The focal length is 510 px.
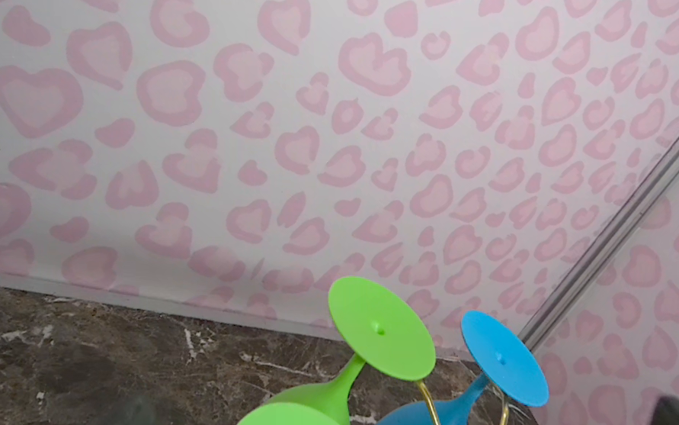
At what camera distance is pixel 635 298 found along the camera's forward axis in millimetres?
894

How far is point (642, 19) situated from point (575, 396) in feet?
2.10

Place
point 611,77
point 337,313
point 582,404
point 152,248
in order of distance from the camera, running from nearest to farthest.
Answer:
point 337,313 < point 152,248 < point 611,77 < point 582,404

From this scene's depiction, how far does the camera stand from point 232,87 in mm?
572

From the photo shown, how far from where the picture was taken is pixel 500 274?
91.1 centimetres

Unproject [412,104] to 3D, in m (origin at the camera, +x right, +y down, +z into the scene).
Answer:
(0.098, -0.135, 0.654)

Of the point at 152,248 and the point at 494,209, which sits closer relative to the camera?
the point at 152,248

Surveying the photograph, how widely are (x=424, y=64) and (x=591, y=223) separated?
19.62 inches

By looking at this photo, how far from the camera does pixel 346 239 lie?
75.5 cm

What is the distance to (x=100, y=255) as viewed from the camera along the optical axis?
2.124ft

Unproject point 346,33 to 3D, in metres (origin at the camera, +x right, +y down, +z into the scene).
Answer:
(0.010, -0.195, 0.573)

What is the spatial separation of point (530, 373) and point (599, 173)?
0.59 meters

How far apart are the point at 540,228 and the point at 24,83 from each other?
761mm

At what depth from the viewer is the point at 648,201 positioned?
881 millimetres

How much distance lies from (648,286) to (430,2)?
64.4 cm

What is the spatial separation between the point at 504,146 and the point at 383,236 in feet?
0.73

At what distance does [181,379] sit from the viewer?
621 mm

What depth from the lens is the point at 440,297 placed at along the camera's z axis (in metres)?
0.90

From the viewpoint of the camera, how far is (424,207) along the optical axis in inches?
30.19

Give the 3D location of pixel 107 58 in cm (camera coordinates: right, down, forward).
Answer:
(-22.5, -14.6, 51.8)

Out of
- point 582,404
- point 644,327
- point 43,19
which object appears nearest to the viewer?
point 43,19

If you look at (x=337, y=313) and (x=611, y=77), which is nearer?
(x=337, y=313)

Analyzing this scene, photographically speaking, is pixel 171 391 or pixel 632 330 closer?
pixel 171 391
